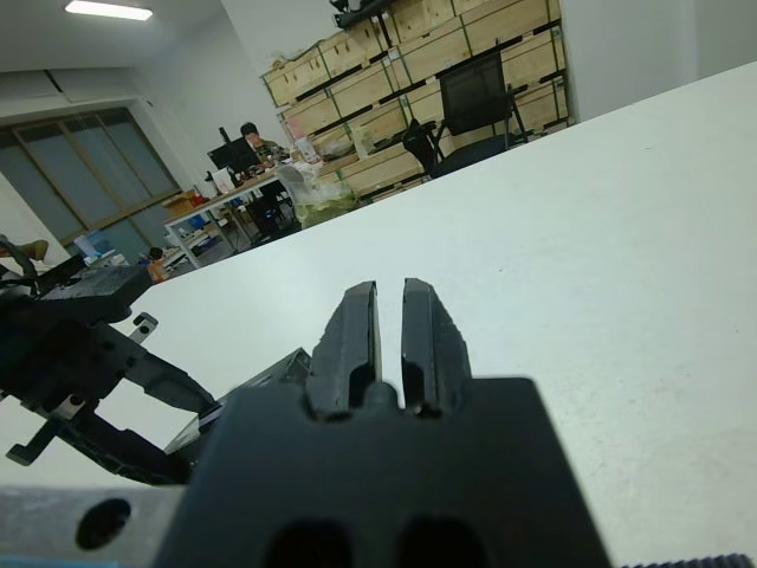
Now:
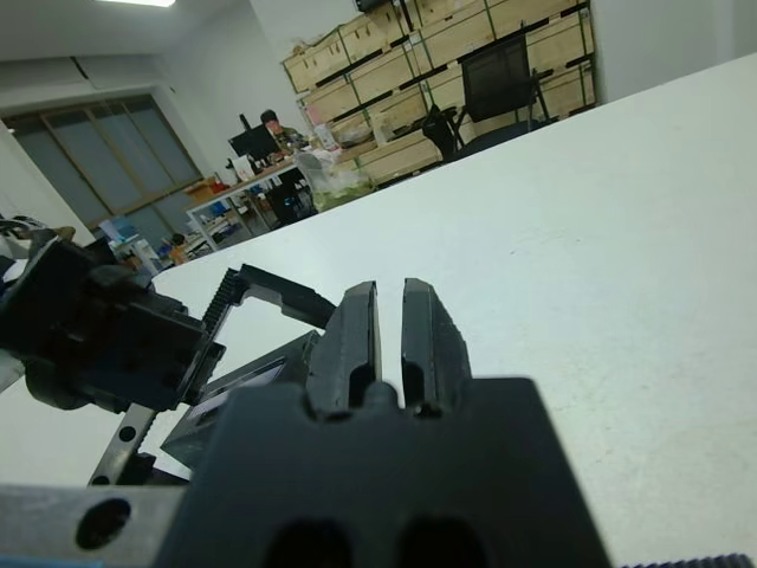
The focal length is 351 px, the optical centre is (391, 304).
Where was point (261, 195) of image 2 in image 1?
[242, 208]
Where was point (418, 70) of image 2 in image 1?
[397, 85]
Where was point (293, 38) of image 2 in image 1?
[273, 53]
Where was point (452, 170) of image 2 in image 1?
[436, 185]
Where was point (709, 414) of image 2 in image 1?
[692, 425]
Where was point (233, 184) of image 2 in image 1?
[213, 196]
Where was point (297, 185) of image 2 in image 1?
[278, 197]
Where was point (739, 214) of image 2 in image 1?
[710, 232]
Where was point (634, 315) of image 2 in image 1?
[618, 330]
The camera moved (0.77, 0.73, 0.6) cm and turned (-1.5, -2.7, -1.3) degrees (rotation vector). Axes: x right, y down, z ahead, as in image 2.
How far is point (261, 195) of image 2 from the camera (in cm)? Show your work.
In image 1: (242, 208)
Lens distortion: small
With the camera's turn undone = (242, 208) rotated by (1.5, 2.7, 1.3) degrees = (262, 197)
Disparity in y = 197 - 195 = 2 px, too small to triangulate
Depth by eye ~ 345.3 cm
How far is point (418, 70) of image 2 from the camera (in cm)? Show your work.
In image 1: (397, 85)
Lens distortion: small
With the camera's turn undone = (397, 85) rotated by (1.5, 2.7, 1.3) degrees = (419, 72)
Disparity in y = 72 - 70 = 2 px, too small to triangulate
Depth by eye ~ 221.2 cm
